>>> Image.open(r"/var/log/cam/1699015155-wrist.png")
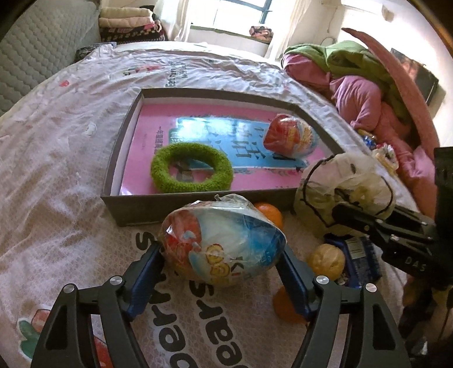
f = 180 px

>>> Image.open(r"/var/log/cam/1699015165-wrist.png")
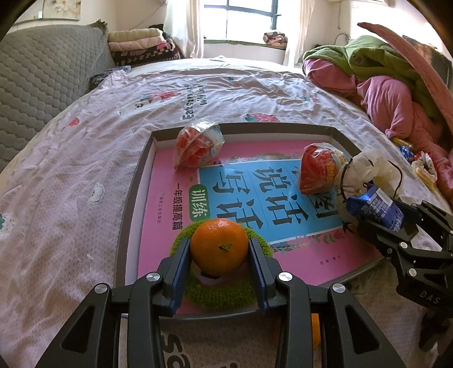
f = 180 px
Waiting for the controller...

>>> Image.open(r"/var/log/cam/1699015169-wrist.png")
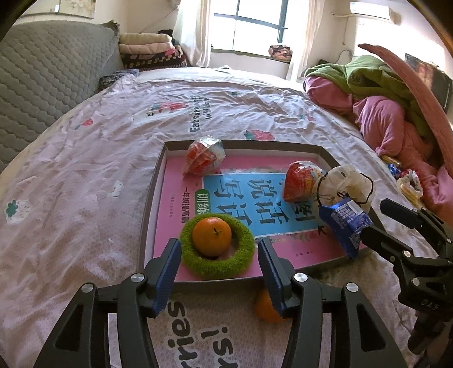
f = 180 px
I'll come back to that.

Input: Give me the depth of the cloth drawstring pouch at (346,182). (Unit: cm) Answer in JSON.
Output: {"estimate_cm": 19.9}
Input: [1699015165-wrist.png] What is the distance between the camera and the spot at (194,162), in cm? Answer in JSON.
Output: {"estimate_cm": 19.9}
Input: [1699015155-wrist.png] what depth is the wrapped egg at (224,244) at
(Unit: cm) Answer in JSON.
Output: {"estimate_cm": 7.8}
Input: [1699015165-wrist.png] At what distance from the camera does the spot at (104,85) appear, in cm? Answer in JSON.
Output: {"estimate_cm": 52.2}
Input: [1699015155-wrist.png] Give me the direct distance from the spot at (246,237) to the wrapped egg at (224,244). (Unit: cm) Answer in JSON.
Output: {"estimate_cm": 1.1}
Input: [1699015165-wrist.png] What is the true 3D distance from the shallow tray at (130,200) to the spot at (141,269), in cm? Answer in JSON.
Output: {"estimate_cm": 6.2}
